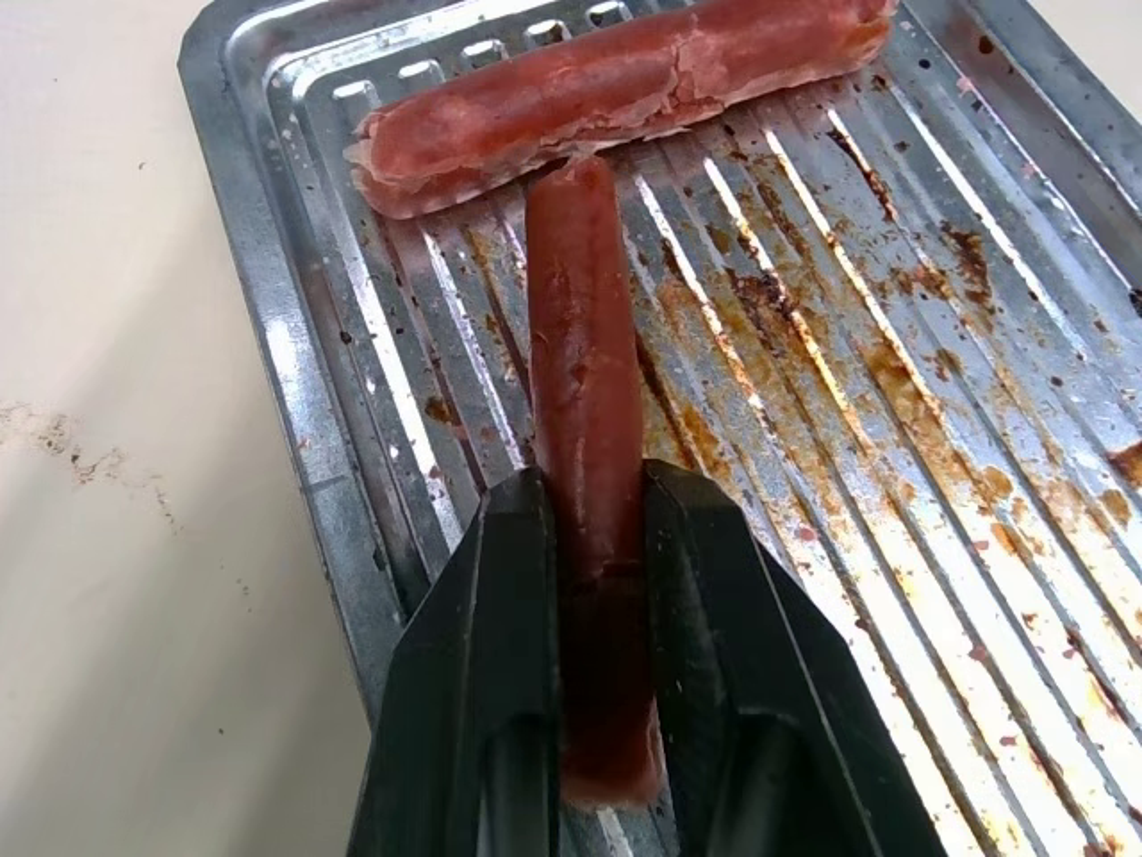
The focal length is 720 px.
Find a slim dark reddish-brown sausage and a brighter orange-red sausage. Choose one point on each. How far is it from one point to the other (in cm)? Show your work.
Slim dark reddish-brown sausage: pixel (584, 413), depth ~ 9.6 cm
Brighter orange-red sausage: pixel (607, 100), depth ~ 12.0 cm
Gap across the image ~ 5.3 cm
Depth gap = 12.0 - 9.6 = 2.4 cm
Straight-line distance = sqrt(gap across the image**2 + depth gap**2) = sqrt(5.3**2 + 2.4**2) = 5.8 cm
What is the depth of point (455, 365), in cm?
11.7
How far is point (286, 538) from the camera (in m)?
0.118
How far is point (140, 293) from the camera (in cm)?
13.2
